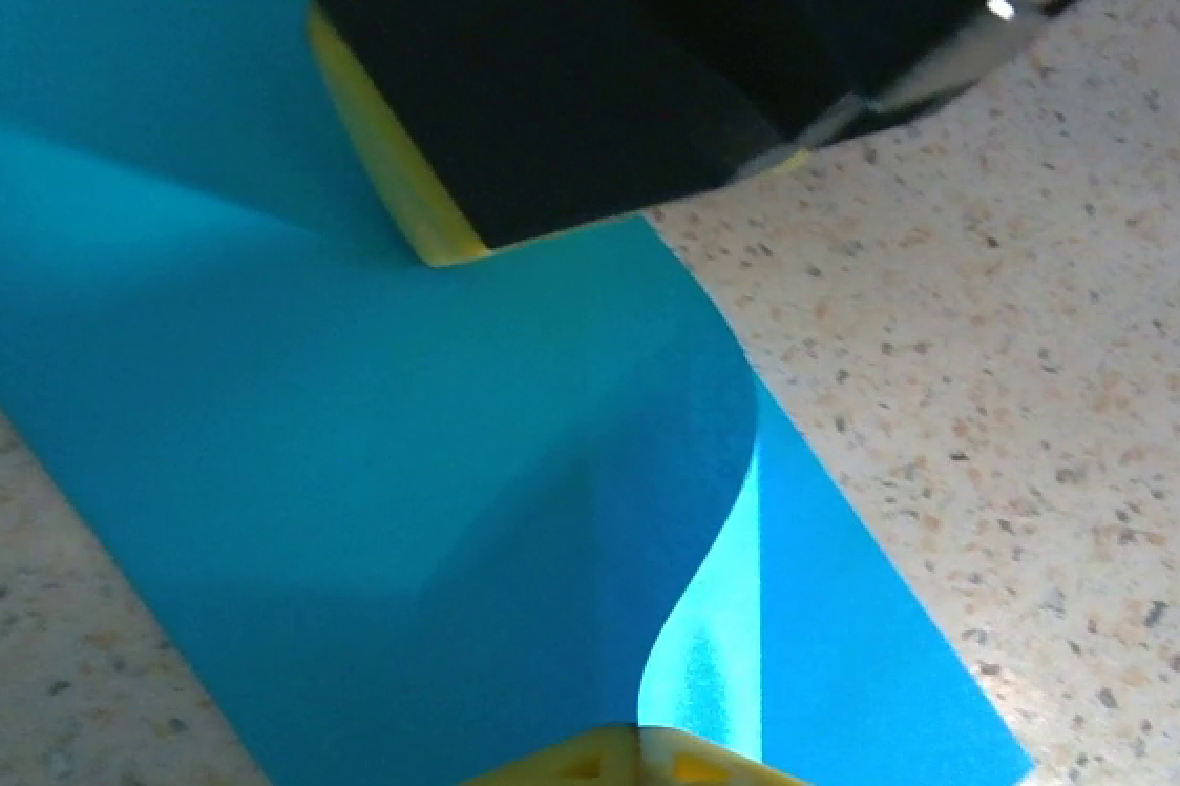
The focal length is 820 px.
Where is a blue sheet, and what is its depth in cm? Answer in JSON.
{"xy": [454, 518], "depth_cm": 12.6}
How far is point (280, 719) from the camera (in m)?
0.12
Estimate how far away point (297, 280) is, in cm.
12.7
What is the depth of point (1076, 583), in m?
0.14
